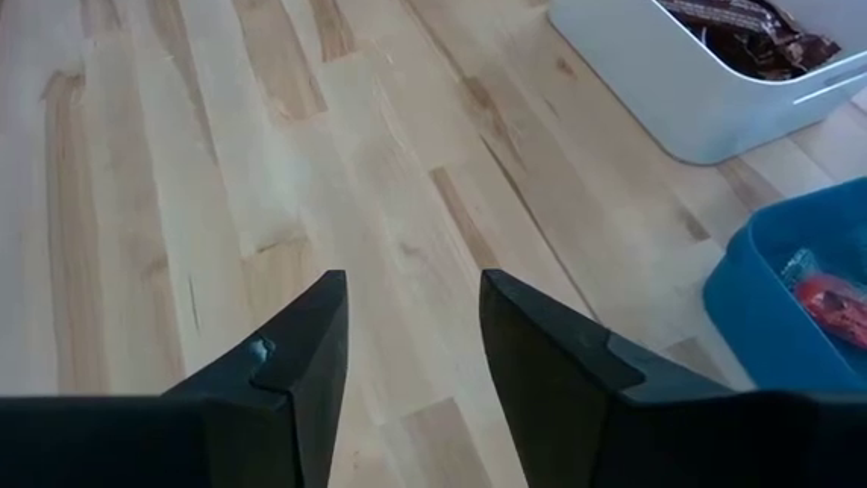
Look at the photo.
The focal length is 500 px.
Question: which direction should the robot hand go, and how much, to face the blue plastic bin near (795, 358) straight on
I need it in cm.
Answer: 16.6 to the right, then 7.6 down

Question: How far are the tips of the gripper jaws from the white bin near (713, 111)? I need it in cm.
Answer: 24.2

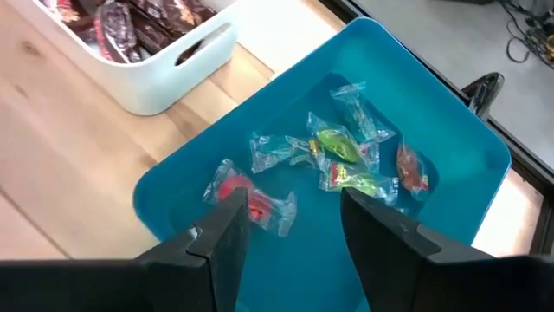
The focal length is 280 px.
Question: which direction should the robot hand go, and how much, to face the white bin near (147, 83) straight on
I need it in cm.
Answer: 9.8 to the left, then 3.4 up

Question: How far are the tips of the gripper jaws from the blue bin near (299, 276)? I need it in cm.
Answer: 14.1

